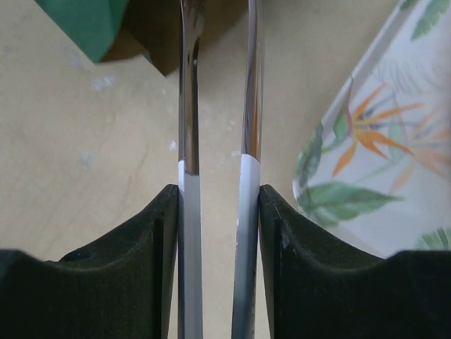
Tell me how much farther the gripper must advance to line up with the tray at (376,188).
(a) 34 mm
(b) 56 mm
-> (b) 56 mm
left or right of the jaws: the tray at (376,188)
(a) left
(b) right
-> (b) right
